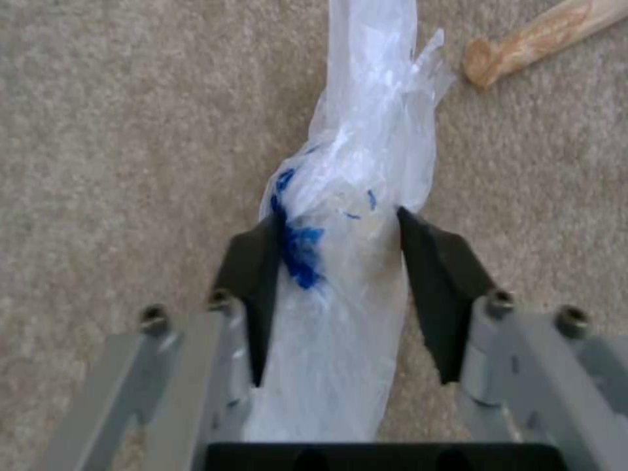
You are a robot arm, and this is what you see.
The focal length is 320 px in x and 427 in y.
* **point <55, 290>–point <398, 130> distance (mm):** 181
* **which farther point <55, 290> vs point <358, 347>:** point <55, 290>
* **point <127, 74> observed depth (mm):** 174
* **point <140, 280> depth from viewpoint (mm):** 165
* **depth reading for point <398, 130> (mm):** 142
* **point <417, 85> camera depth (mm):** 147
